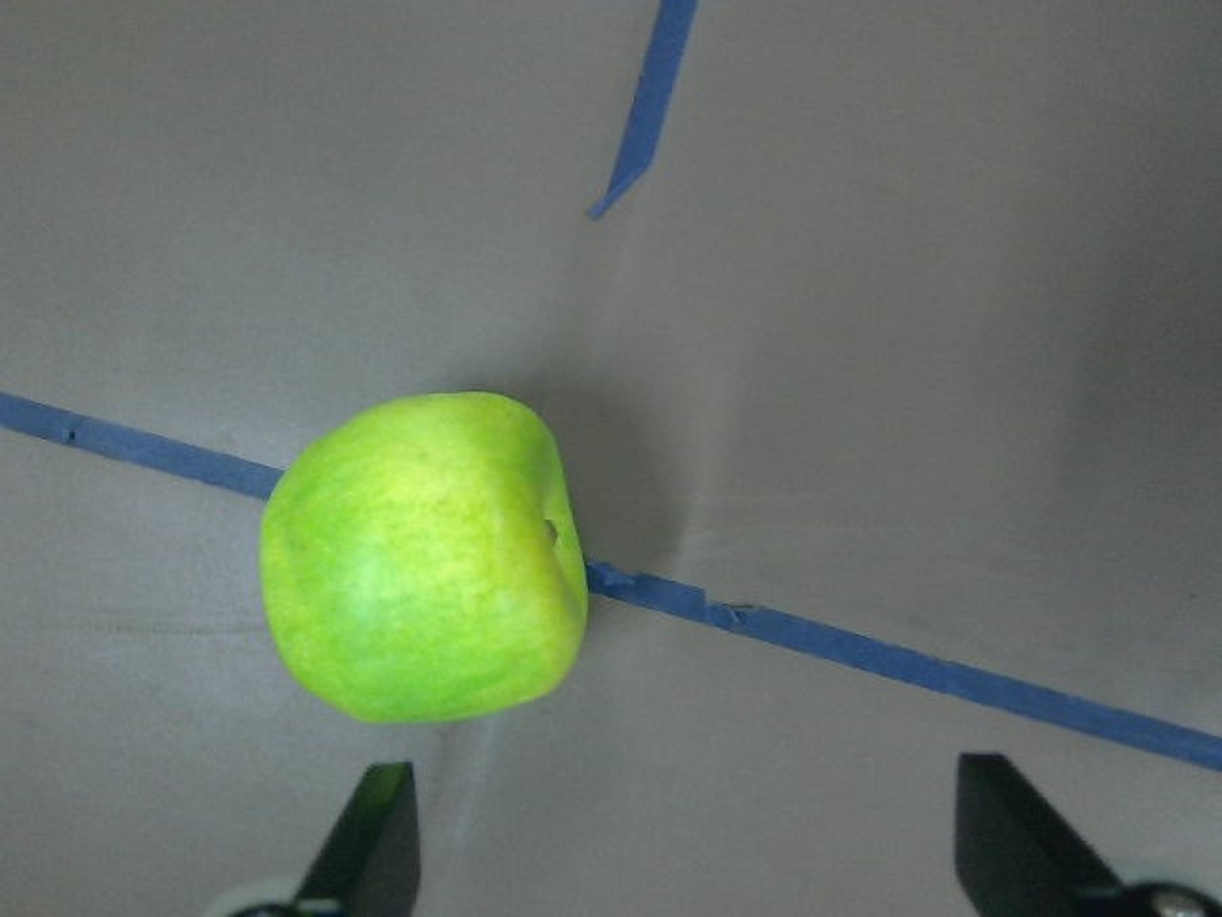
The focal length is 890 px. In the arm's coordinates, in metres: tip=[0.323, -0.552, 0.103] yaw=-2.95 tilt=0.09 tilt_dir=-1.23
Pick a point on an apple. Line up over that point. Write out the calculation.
Apple: pixel (422, 568)
Where the gripper would land: (661, 647)
Offset right in the image ≈ -0.051 m
Offset up in the image ≈ 0.035 m
Image right, in the arm's axes = (cos(yaw), sin(yaw)) = (cos(-2.95), sin(-2.95)) = (-0.982, -0.190)
Image up, in the arm's axes = (-sin(yaw), cos(yaw)) = (0.190, -0.982)
Move = offset right · image right + offset up · image up = -0.051 · (-0.982, -0.190) + 0.035 · (0.190, -0.982) = (0.057, -0.025) m
Target = tip + move = (0.323, -0.552) + (0.057, -0.025) = (0.380, -0.577) m
Distance to move = √(0.057² + (-0.025)²) = 0.062 m
Lined up before moving (within 0.02 m)? 0.062 ≥ 0.02, so no
